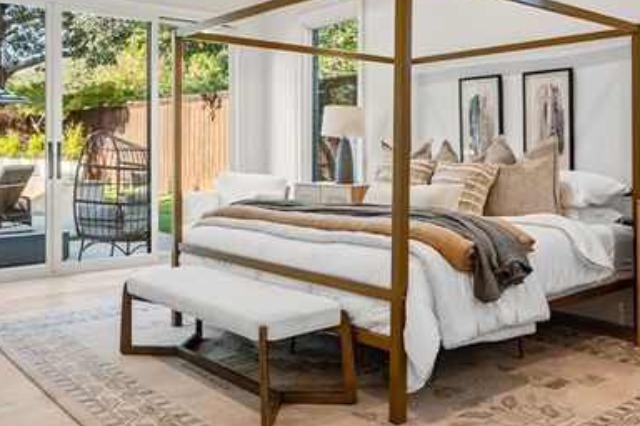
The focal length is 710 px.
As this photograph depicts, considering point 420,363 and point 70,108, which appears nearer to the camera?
point 420,363

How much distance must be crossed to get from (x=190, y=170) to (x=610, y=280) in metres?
4.32

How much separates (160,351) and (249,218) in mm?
860

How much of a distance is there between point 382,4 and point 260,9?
279 centimetres

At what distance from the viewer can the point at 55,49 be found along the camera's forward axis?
5828 millimetres

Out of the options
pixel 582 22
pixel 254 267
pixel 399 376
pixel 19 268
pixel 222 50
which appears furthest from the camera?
pixel 222 50

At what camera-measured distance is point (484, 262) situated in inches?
117

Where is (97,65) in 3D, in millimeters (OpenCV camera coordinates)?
(-1909, -1283, 6097)

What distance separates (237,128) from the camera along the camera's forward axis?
23.3ft

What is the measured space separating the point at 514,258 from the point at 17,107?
169 inches

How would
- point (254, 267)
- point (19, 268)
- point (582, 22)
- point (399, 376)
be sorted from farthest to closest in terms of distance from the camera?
1. point (19, 268)
2. point (582, 22)
3. point (254, 267)
4. point (399, 376)

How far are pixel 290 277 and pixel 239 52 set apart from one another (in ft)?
13.9

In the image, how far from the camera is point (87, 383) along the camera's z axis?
3275 millimetres

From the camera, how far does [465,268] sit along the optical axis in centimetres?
297

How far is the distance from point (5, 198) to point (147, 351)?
2.76m

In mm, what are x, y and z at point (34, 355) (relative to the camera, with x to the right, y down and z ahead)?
(-1438, 707, 3709)

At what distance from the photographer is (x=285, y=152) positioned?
7.00m

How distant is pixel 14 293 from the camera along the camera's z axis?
5222 millimetres

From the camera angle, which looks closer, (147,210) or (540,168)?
(540,168)

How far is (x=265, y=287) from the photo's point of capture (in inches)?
127

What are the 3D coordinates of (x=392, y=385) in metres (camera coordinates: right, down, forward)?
(0.28, 0.65, 2.77)

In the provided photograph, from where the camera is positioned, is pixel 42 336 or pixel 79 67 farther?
pixel 79 67

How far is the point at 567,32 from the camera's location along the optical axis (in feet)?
15.0
